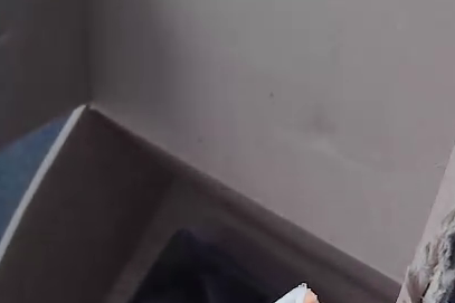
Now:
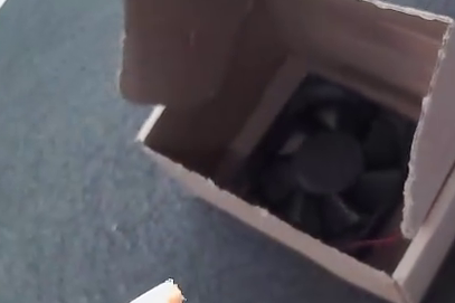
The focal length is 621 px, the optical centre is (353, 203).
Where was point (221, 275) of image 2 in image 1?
out of view
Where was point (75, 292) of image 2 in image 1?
out of view
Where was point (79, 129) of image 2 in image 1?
out of view
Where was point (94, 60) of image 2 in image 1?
out of view
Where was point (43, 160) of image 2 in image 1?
out of view
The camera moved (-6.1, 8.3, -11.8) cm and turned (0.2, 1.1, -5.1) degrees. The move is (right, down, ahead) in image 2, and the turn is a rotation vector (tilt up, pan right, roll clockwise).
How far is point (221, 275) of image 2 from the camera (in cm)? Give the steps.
Match in image 1: out of view, so can't triangulate
Depth ≈ 39.3 cm
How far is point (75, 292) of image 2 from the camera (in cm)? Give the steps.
Match in image 1: out of view, so can't triangulate
Depth ≈ 40.6 cm
